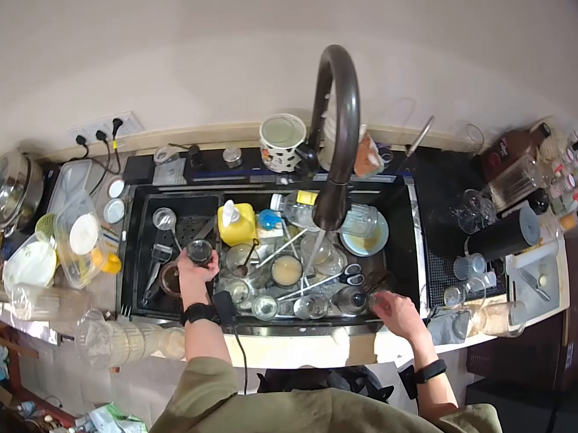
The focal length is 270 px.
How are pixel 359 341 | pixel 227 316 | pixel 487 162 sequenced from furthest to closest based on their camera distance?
pixel 487 162, pixel 359 341, pixel 227 316

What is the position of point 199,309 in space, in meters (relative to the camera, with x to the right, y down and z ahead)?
(-0.151, 0.160, 0.418)

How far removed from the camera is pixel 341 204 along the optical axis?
35.5 cm

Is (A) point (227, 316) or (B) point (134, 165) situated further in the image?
(B) point (134, 165)

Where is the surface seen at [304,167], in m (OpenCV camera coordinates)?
(0.035, -0.108, 0.576)

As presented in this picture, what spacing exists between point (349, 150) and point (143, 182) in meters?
0.519

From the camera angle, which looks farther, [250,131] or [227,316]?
[250,131]

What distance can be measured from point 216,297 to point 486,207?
2.094ft

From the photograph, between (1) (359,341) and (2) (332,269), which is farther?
(2) (332,269)

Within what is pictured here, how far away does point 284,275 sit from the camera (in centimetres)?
66.6

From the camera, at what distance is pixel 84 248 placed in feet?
1.463

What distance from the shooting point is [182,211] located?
0.704m

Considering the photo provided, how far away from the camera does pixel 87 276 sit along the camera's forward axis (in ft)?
1.506

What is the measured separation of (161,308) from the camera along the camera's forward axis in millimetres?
591

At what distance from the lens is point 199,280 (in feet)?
1.606

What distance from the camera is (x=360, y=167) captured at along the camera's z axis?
0.587 meters

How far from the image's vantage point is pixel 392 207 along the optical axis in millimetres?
704

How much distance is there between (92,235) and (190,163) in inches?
11.20

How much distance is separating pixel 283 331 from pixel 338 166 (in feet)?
1.281

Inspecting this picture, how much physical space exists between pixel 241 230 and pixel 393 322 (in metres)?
0.375

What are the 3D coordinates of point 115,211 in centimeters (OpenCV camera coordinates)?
(-43.4, -1.6, 57.0)

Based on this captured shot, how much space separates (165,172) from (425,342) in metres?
0.682

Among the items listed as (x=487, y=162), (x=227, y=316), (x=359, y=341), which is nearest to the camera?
(x=227, y=316)
